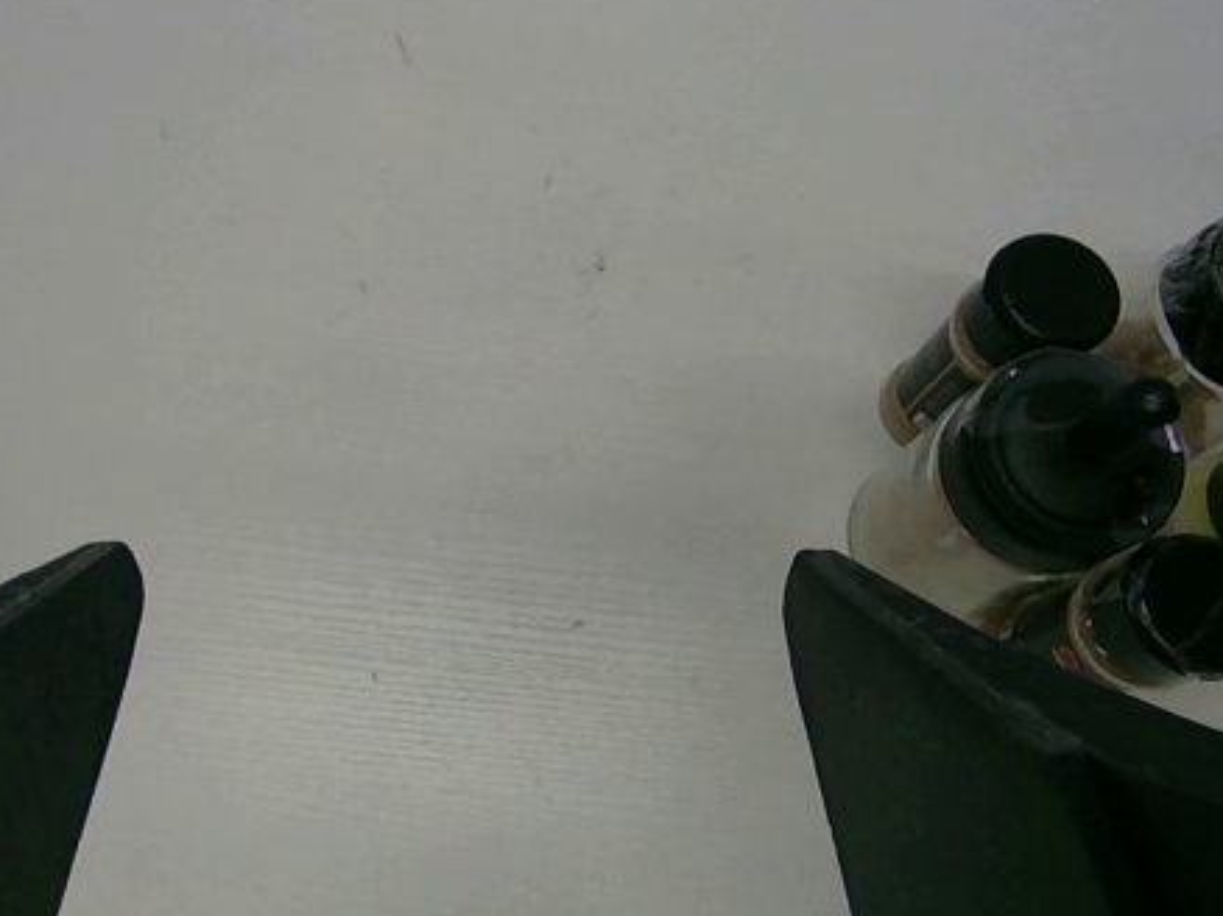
<question>Determine the physical width of the dark cap at (1051, 294).</question>
<answer>Probably around 45 mm.</answer>
<question>From where this photo was taken, how far away is the dark cap at (1051, 294)?</question>
<answer>325 mm from the camera.</answer>
